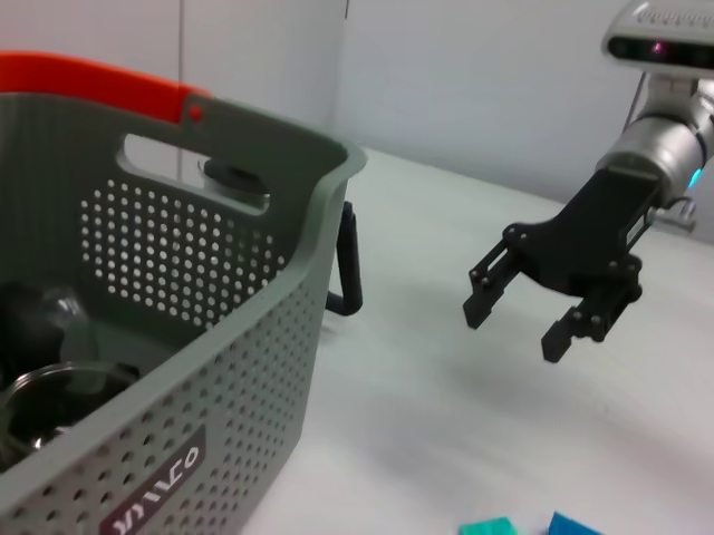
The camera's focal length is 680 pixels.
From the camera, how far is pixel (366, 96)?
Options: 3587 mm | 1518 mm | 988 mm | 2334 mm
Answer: 988 mm
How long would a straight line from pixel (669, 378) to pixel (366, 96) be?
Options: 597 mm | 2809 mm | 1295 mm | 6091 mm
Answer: 597 mm
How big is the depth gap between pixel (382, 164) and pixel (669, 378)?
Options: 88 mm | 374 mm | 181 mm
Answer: 374 mm
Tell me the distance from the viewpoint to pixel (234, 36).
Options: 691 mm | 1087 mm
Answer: 691 mm
